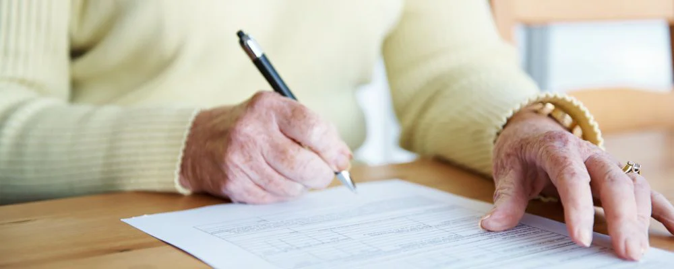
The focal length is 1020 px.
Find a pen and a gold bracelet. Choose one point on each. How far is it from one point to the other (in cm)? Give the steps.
Pen: at (278, 85), depth ~ 67.9 cm
Gold bracelet: at (559, 118), depth ~ 70.1 cm
Difference in the image plane ~ 19.2 cm
Depth difference = 70.1 - 67.9 = 2.2 cm
Total distance = sqrt(difference in the image plane**2 + depth difference**2) = sqrt(19.2**2 + 2.2**2) = 19.3 cm
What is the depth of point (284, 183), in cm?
65.0
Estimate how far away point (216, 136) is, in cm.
66.4
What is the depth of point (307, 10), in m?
0.88
